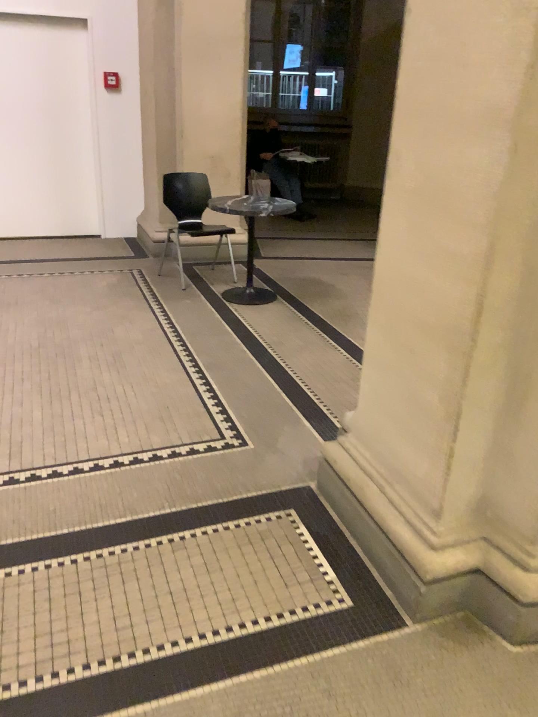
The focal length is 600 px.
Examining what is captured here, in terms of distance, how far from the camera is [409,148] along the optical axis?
1.73 meters

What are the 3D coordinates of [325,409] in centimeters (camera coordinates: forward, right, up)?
(299, 29, -29)

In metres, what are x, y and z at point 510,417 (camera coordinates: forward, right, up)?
(1.65, 0.67, -0.18)

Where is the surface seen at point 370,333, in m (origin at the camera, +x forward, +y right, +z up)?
(2.03, 0.35, 0.06)

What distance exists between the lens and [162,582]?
188 centimetres

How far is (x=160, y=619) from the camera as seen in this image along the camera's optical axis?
1.75m

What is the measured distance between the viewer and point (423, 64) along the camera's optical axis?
5.32 feet

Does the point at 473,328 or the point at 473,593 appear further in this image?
the point at 473,593

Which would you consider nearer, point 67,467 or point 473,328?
point 473,328

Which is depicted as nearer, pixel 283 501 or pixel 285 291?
pixel 283 501

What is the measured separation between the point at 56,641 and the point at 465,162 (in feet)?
5.57

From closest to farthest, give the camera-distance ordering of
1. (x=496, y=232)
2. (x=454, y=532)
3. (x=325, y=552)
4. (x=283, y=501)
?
(x=496, y=232) < (x=454, y=532) < (x=325, y=552) < (x=283, y=501)

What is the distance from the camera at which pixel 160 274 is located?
16.4 ft

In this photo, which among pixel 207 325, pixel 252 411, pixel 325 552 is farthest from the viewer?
pixel 207 325

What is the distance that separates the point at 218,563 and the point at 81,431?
3.43ft

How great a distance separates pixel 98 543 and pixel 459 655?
3.91 ft

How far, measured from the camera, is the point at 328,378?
3.31 m

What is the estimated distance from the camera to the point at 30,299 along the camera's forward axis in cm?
429

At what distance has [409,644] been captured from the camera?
1.73 meters

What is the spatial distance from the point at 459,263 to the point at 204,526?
126cm

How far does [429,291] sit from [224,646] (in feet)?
3.81

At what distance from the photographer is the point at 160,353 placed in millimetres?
3533

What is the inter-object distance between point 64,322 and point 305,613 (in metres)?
2.76
